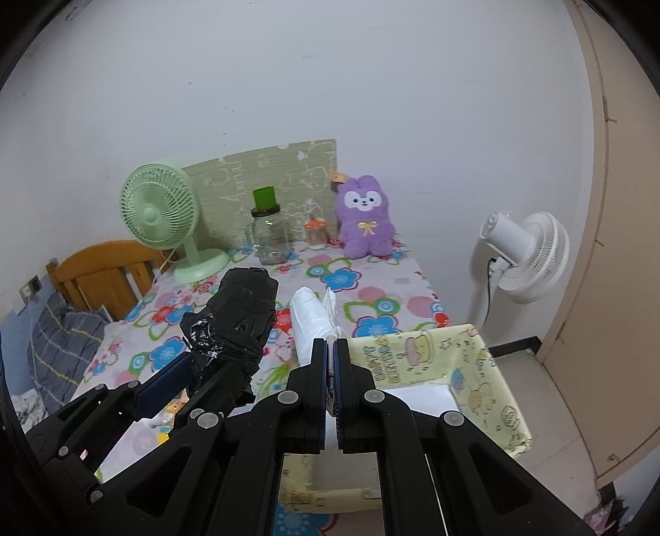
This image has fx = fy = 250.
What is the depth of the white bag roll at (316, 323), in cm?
15.3
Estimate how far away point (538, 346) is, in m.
1.013
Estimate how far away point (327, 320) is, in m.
0.149
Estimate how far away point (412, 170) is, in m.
0.637
